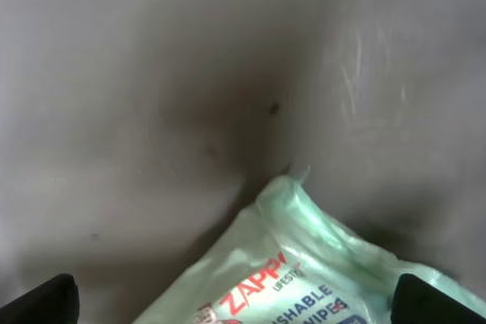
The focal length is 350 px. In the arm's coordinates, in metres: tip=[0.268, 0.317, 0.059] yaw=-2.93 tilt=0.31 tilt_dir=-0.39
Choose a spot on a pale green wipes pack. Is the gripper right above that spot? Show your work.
Pale green wipes pack: pixel (313, 288)
Where the gripper would land: (237, 266)
Gap right in the picture ≈ 0.024 m
Gap up in the picture ≈ -0.003 m
Picture right, in the arm's axes = (cos(yaw), sin(yaw)) = (cos(-2.93), sin(-2.93)) = (-0.978, -0.210)
Picture up, in the arm's axes = (-sin(yaw), cos(yaw)) = (0.210, -0.978)
Move = gap right × picture right + gap up × picture up = 0.024 × (-0.978, -0.210) + (-0.003) × (0.210, -0.978) = (-0.024, -0.002) m
Goal = tip + move = (0.268, 0.317) + (-0.024, -0.002) = (0.244, 0.315) m
Distance to move = √((-0.024)² + (-0.002)²) = 0.024 m
Lined up (within 0.02 m)? 0.024 ≥ 0.02, so no
